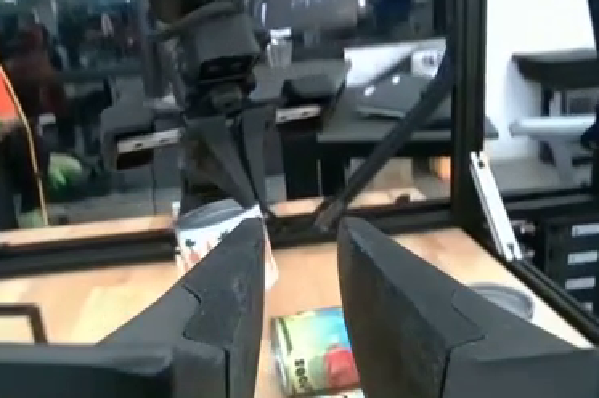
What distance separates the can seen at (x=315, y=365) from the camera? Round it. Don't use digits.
forty-three centimetres
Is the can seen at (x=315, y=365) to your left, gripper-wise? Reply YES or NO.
NO
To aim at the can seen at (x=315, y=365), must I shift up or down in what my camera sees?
down
